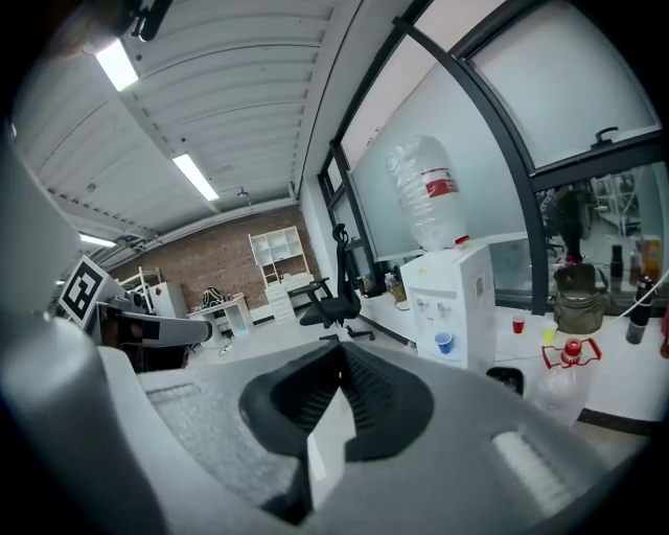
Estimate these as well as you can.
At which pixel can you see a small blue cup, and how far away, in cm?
(445, 343), 52 centimetres
